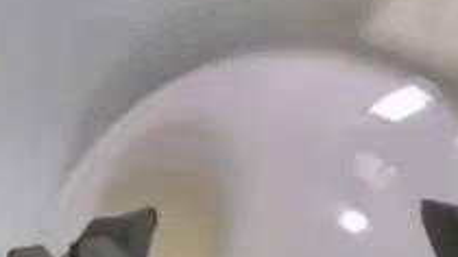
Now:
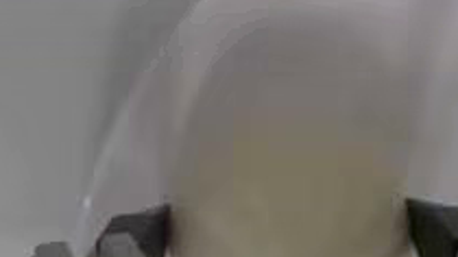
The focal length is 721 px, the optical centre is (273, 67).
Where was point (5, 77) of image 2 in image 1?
[13, 137]
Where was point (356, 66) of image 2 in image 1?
[210, 163]
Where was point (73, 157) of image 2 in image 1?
[45, 188]
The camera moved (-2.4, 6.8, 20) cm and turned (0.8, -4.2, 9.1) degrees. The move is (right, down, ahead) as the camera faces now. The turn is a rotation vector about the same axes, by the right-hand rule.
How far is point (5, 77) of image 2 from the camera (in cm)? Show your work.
Match in image 1: (13, 137)
Lens distortion: small
Corrected for the turn = (13, 137) rotated by (-0.8, 4.2, -9.1) degrees = (85, 181)
Disparity in y = 181 − 77 = 104 px
Pixels from centre = 181 − 67 = 114 px
Depth = (focal length × move down − pixels from centre × move ahead) ÷ disparity = (721 × 6.8 − 114 × 20) ÷ 104 = (4902.8 − 2280) ÷ 104 = 2622.8 ÷ 104 = 25.2 cm
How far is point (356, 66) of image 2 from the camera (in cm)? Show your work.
Match in image 1: (210, 163)
Lens distortion: small
Corrected for the turn = (210, 163) rotated by (-0.8, 4.2, -9.1) degrees = (279, 178)
Disparity in y = 178 − 66 = 112 px
Pixels from centre = 178 − 67 = 111 px
Depth = (focal length × move down − pixels from centre × move ahead) ÷ disparity = (721 × 6.8 − 111 × 20) ÷ 112 = (4902.8 − 2220) ÷ 112 = 2682.8 ÷ 112 = 24.0 cm
